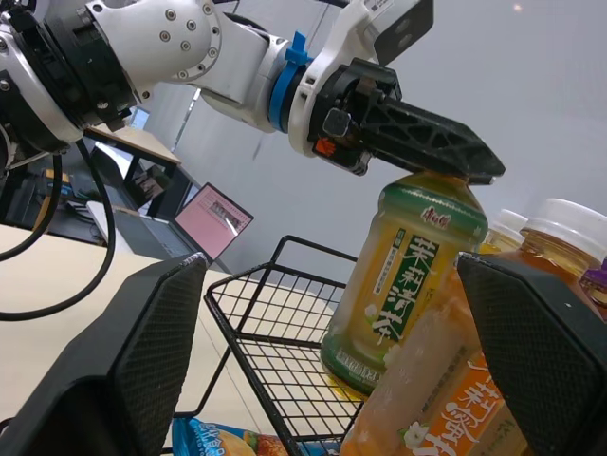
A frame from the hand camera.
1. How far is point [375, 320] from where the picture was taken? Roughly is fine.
Approx. 19cm.
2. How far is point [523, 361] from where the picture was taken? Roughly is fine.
Approx. 8cm.
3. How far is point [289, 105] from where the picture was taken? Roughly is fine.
Approx. 23cm.
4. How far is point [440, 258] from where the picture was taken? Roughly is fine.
Approx. 18cm.
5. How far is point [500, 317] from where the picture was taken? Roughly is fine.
Approx. 8cm.
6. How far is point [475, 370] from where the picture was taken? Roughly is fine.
Approx. 14cm.
